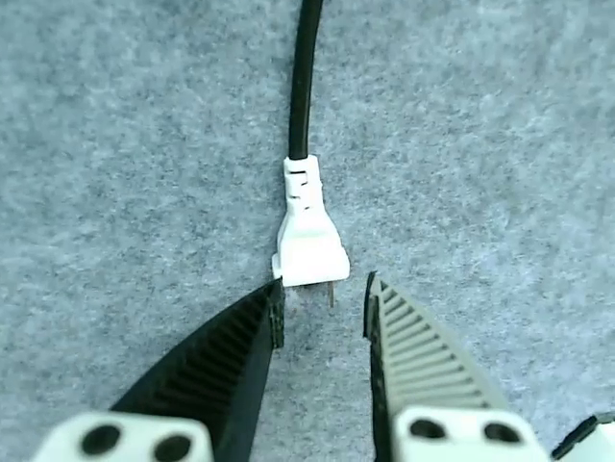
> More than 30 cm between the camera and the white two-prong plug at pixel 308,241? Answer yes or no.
no
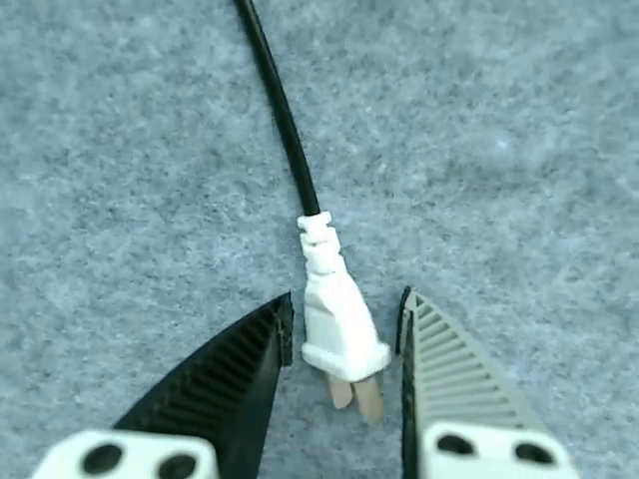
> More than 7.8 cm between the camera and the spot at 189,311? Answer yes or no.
yes
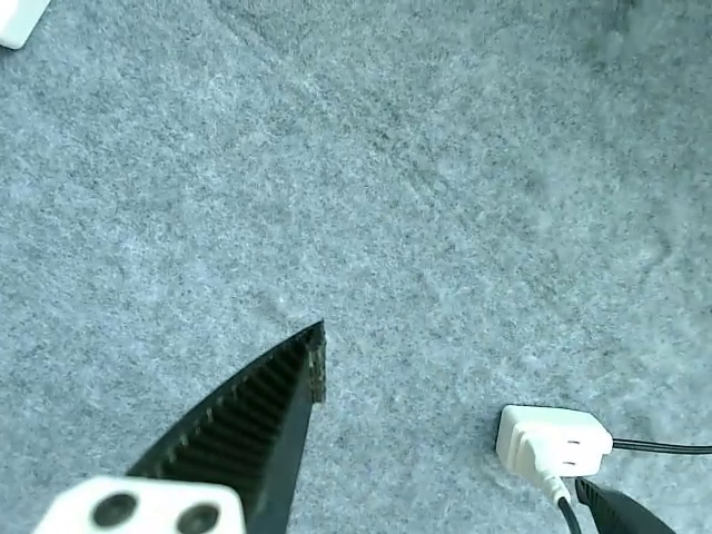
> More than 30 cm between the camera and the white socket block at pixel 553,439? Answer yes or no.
no
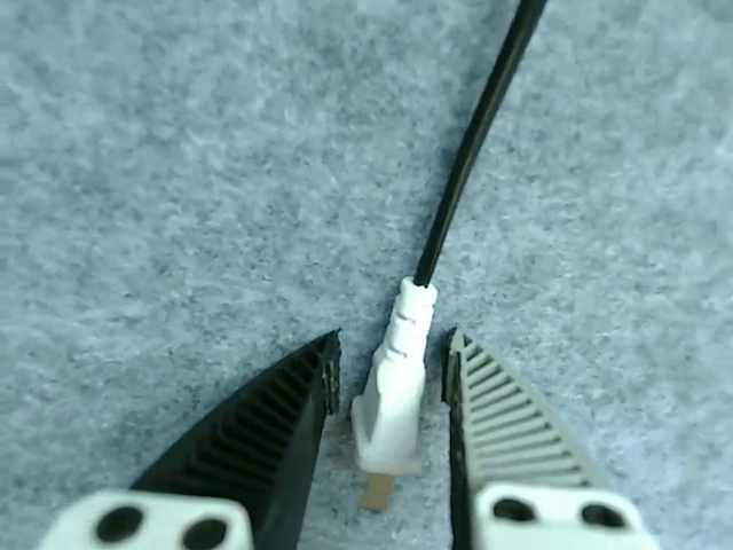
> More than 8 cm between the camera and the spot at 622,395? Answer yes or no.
yes
